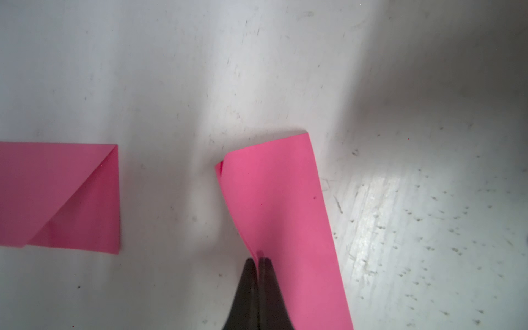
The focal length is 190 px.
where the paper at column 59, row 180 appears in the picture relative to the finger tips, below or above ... above
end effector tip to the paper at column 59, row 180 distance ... 15.8 cm
